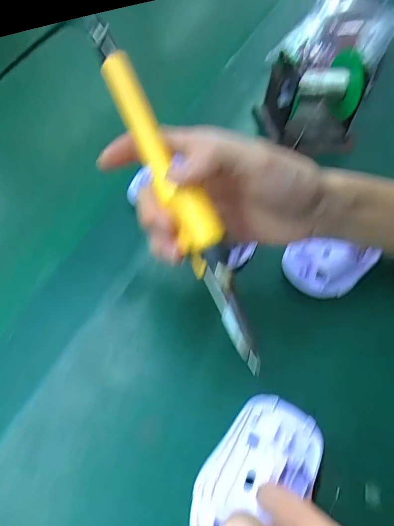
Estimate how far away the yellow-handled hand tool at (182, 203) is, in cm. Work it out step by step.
Edges: (96, 13), (258, 367)
Real size across the view ≈ 24.2 cm
Apparent size = √((258 - 96)² + (367 - 13)²) = 389 px
Focal length ≈ 390 px
Distance = focal length · real size / apparent size = 390 · 24.2 / 389 = 24.3 cm
